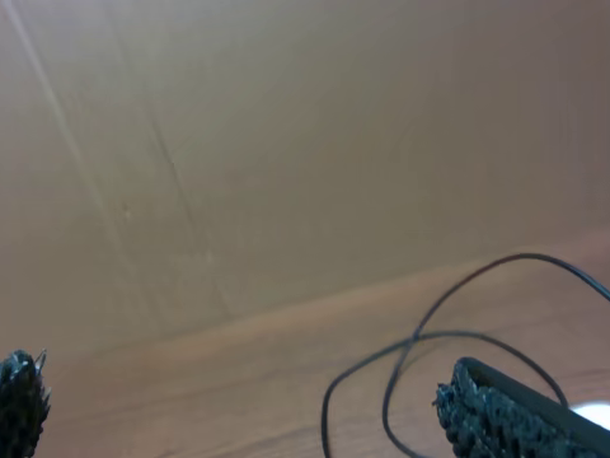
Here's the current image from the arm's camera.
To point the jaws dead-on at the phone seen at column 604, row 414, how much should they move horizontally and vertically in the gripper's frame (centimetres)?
The gripper should go 27 centimetres to the right and 19 centimetres down.
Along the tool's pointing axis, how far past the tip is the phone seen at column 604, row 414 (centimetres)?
About 16 centimetres.
